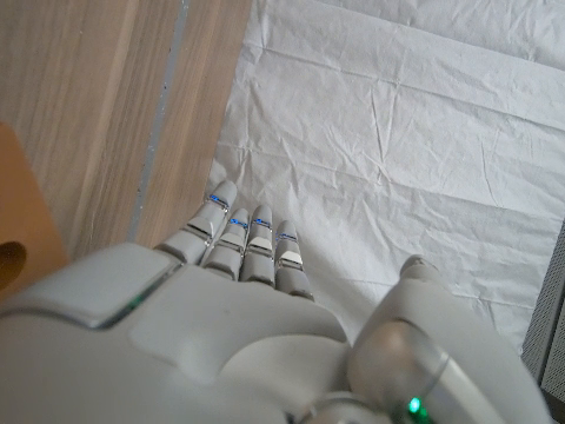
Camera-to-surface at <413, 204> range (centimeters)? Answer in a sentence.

The picture puts the surface at <413, 204> at a depth of 55.9 centimeters.

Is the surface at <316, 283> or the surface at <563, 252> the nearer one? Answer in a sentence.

Depth-wise, of the surface at <316, 283> and the surface at <563, 252>, the nearer is the surface at <316, 283>.

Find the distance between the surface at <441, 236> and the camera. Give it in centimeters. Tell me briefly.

The depth of the surface at <441, 236> is 57.0 centimeters.

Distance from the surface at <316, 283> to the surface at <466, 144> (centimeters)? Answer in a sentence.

In the real scene, the surface at <466, 144> and the surface at <316, 283> are separated by 44.3 centimeters, point to point.

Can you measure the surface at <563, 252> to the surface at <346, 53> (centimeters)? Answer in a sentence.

The segment joining the surface at <563, 252> and the surface at <346, 53> has a length of 145.3 centimeters.

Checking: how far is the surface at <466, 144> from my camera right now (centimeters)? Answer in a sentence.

The range from the camera to the surface at <466, 144> is 56.0 centimeters.

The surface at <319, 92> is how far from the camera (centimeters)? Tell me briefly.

The surface at <319, 92> is at a depth of 55.3 centimeters.

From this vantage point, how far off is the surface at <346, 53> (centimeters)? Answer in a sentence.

Seen from the camera, the surface at <346, 53> lies at a depth of 55.2 centimeters.

